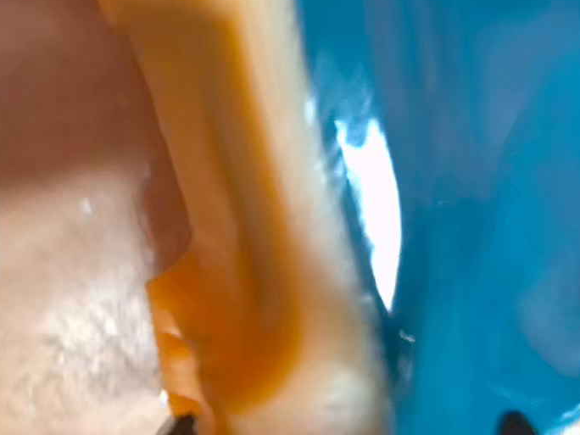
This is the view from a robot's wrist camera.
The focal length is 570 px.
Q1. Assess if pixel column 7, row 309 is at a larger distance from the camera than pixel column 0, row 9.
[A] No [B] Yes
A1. B

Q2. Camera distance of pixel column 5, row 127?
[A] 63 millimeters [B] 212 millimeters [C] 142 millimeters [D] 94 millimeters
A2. C

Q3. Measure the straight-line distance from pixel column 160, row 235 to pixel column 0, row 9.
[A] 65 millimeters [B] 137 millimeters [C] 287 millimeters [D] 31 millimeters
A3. A

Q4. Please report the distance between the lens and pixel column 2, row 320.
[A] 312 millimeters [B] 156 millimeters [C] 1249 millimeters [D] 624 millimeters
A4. B

